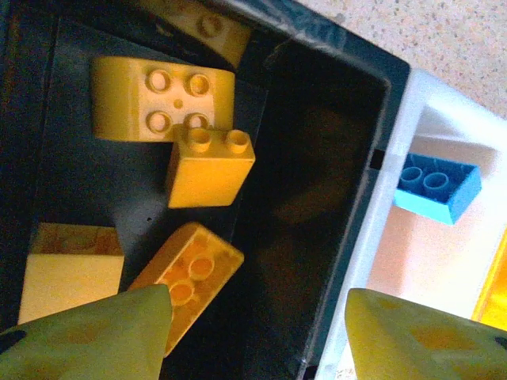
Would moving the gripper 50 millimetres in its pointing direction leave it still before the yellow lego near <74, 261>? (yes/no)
no
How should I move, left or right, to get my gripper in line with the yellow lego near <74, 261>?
left
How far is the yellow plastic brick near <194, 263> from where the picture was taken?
roughly 150 millimetres
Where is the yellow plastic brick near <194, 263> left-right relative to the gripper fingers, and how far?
left by 31 millimetres
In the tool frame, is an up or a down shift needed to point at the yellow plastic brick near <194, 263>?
down
